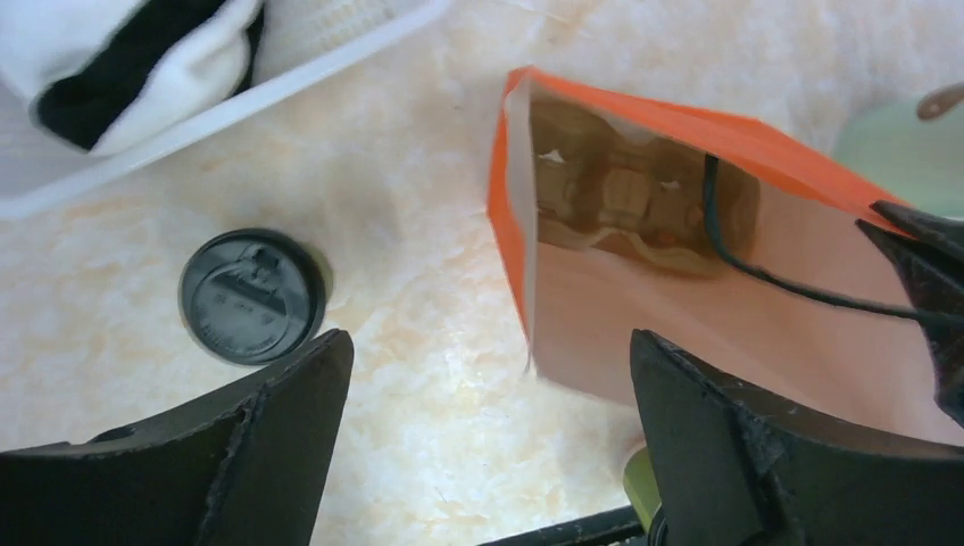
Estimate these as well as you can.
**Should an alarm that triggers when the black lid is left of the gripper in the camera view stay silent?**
no

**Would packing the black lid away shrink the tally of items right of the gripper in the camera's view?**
no

